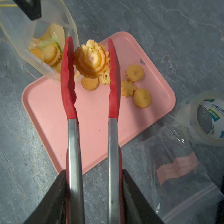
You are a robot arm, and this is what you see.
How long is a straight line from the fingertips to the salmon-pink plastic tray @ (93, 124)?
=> 7.5in
